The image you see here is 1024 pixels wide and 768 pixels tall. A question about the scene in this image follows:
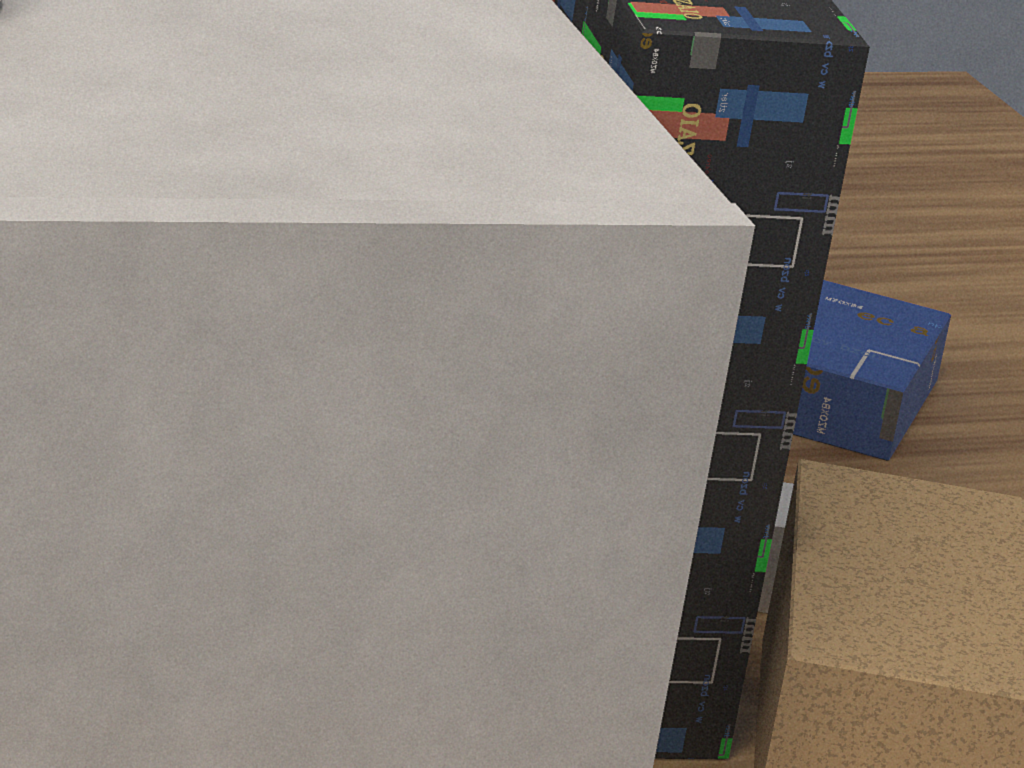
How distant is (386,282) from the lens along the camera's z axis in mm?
812

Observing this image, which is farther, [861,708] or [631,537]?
[861,708]

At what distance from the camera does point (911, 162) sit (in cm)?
146.8

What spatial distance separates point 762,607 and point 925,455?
14.0 centimetres

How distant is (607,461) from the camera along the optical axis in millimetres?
851

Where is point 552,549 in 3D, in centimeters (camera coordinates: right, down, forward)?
(0.9, 3.8, 85.8)

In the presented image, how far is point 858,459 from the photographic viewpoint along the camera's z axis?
47.79 inches

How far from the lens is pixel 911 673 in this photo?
95.9 centimetres

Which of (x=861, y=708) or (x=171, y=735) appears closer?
(x=171, y=735)

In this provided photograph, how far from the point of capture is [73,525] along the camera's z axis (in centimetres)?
81.5

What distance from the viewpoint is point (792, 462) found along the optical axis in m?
1.205

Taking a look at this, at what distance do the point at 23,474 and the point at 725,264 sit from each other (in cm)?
16.4

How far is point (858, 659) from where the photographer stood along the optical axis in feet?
3.154

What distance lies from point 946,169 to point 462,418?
2.183 feet

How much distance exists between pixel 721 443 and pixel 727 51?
0.366 ft

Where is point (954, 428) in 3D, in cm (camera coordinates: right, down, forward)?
(14.9, 1.5, 124.7)

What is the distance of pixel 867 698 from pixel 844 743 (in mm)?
15

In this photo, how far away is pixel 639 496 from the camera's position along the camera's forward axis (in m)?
0.858

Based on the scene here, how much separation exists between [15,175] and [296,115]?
0.082 m

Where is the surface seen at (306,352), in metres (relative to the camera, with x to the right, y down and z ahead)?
(-0.045, -0.007, 0.814)
